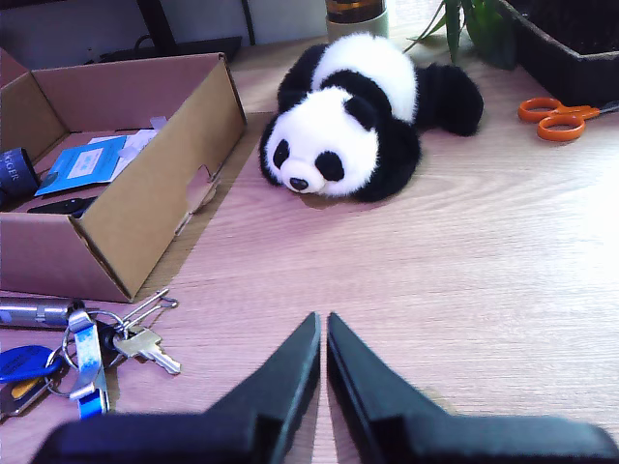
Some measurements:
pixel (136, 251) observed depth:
265 mm.
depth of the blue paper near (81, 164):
391 mm.
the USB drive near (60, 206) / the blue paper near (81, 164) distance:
72 mm.
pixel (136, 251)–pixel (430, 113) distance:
238 mm.
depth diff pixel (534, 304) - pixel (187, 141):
-89 mm.
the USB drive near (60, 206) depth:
332 mm.
